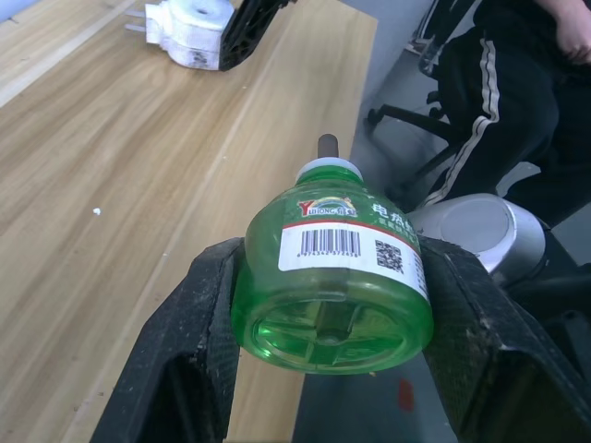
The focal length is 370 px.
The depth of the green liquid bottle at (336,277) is 0.065 metres.
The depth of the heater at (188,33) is 0.286 metres.
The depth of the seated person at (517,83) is 0.850 metres.
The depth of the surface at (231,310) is 0.077 metres.
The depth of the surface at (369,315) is 0.070 metres.
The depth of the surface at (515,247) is 0.287 metres.
